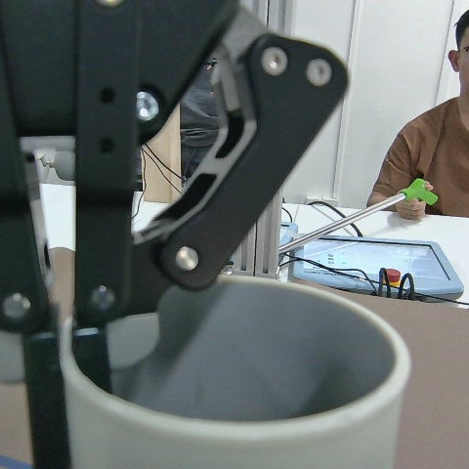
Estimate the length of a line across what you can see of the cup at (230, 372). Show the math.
Actual size: about 7.3 cm
Edge pixels: (63, 372), (408, 372)
Size in pixels = 408 - 63 = 345 px
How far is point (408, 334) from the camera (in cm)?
56.2
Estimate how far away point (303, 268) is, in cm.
88.9
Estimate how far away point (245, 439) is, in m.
0.07
